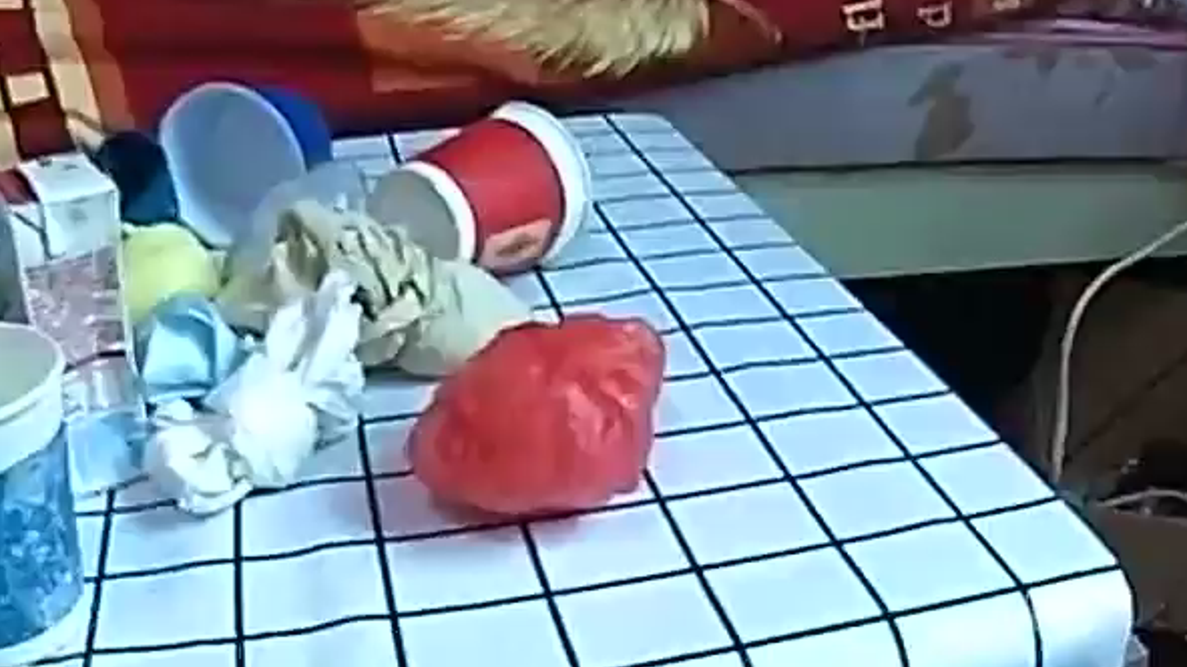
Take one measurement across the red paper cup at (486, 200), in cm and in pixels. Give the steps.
Real size: about 6.3 cm
Edges: (450, 137), (524, 266)
Size in the image = sqrt((524 - 450)^2 + (266 - 137)^2) = 149 px
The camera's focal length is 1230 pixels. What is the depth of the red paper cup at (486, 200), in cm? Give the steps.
Distance from the camera = focal length * real size / size in the image = 1230 * 6.3 / 149 = 52.0 cm
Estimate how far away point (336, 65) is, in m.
0.751
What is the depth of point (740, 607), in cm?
35.0
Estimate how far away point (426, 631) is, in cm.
34.4
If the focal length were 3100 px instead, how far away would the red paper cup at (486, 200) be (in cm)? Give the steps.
Distance from the camera = focal length * real size / size in the image = 3100 * 6.3 / 149 = 131.1 cm
